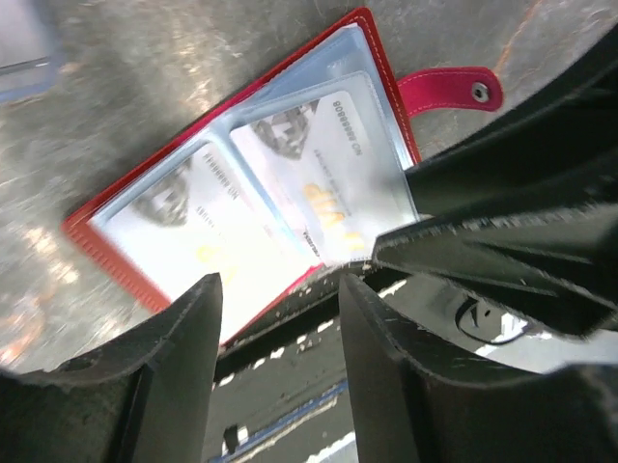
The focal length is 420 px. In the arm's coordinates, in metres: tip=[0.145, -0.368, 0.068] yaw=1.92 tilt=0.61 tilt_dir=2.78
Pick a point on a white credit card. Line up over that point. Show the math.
White credit card: at (189, 231)
Where the gripper would land: (233, 230)
Error right in the picture ~ -0.019 m
Error up in the picture ~ 0.003 m
Picture right, in the arm's axes = (cos(yaw), sin(yaw)) = (cos(1.92), sin(1.92)) = (-0.342, 0.940)
Picture up, in the arm's axes = (-sin(yaw), cos(yaw)) = (-0.940, -0.342)
Move = error right * picture right + error up * picture up = -0.019 * (-0.342, 0.940) + 0.003 * (-0.940, -0.342) = (0.004, -0.019) m
Goal = tip + move = (0.145, -0.368) + (0.004, -0.019) = (0.149, -0.387) m
Distance to move = sqrt(0.004**2 + (-0.019)**2) = 0.019 m
Lined up before moving (within 0.02 m)? 0.019 < 0.02, so yes
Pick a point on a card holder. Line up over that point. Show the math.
Card holder: at (263, 202)
Where the gripper would land: (233, 230)
Error right in the picture ~ 0.015 m
Error up in the picture ~ 0.012 m
Picture right, in the arm's axes = (cos(yaw), sin(yaw)) = (cos(1.92), sin(1.92)) = (-0.342, 0.940)
Picture up, in the arm's axes = (-sin(yaw), cos(yaw)) = (-0.940, -0.342)
Move = error right * picture right + error up * picture up = 0.015 * (-0.342, 0.940) + 0.012 * (-0.940, -0.342) = (-0.016, 0.010) m
Goal = tip + move = (0.145, -0.368) + (-0.016, 0.010) = (0.129, -0.358) m
Distance to move = sqrt((-0.016)**2 + 0.010**2) = 0.019 m
Lined up before moving (within 0.02 m)? 0.019 < 0.02, so yes
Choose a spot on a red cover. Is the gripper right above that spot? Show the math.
Red cover: at (425, 98)
Where the gripper would land: (233, 230)
Error right in the picture ~ 0.104 m
Error up in the picture ~ 0.054 m
Picture right, in the arm's axes = (cos(yaw), sin(yaw)) = (cos(1.92), sin(1.92)) = (-0.342, 0.940)
Picture up, in the arm's axes = (-sin(yaw), cos(yaw)) = (-0.940, -0.342)
Move = error right * picture right + error up * picture up = 0.104 * (-0.342, 0.940) + 0.054 * (-0.940, -0.342) = (-0.086, 0.079) m
Goal = tip + move = (0.145, -0.368) + (-0.086, 0.079) = (0.059, -0.289) m
Distance to move = sqrt((-0.086)**2 + 0.079**2) = 0.117 m
Lined up (within 0.02 m)? 0.117 >= 0.02, so no
